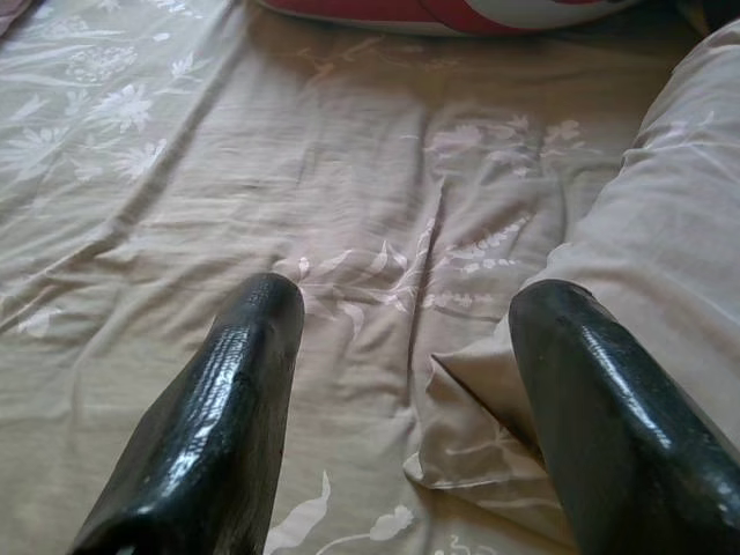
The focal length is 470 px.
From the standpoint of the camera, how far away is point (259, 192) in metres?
0.487

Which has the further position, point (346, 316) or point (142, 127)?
point (142, 127)

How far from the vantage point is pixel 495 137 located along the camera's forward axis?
537 mm

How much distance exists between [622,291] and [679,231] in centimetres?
7.1

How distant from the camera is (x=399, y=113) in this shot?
1.835 feet

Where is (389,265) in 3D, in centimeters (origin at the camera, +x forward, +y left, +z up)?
(43.2, -1.5, 1.2)

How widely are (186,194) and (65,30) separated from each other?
414 millimetres

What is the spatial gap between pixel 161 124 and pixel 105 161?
7.9 cm

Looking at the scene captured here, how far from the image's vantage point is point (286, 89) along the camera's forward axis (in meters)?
0.588

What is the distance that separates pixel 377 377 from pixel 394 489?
8.4cm

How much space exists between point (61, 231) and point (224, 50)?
34.0 centimetres

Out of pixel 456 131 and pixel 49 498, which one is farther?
pixel 456 131

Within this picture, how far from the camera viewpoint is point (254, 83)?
0.595m

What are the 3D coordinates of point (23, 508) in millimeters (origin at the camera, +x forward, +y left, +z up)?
(322, 242, -159)

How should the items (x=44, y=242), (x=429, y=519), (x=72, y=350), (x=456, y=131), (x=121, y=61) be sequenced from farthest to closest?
(x=121, y=61)
(x=456, y=131)
(x=44, y=242)
(x=72, y=350)
(x=429, y=519)

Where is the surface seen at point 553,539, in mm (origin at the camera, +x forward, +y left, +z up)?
(300, -117, -169)

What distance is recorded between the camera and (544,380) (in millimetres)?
89

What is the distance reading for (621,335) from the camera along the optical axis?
74 mm

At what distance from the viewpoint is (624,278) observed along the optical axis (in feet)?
0.969

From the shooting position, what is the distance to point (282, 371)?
0.082m

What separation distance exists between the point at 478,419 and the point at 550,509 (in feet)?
0.233

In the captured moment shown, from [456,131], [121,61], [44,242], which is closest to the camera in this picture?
[44,242]

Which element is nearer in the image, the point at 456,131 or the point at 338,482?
the point at 338,482
